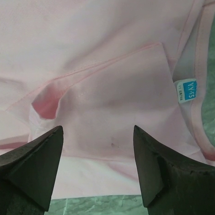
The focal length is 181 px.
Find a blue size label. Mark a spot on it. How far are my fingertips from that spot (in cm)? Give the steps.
Where the fingertips would meet: pixel (97, 131), depth ≈ 14.9 cm
Blue size label: pixel (188, 90), depth ≈ 18.9 cm
Forward = object depth - fingertip depth = 18.9 - 14.9 = 4.0 cm
Right of the fingertips ≈ 9.5 cm
Down from the fingertips ≈ -3.8 cm
Total distance = √(forward² + right² + down²) = √(4.0² + 9.5² + (-3.8)²) = 11.0 cm
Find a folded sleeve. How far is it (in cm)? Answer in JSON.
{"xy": [109, 105], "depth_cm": 19.8}
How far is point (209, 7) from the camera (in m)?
0.17
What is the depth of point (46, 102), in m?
0.18
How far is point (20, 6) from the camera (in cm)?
16.7
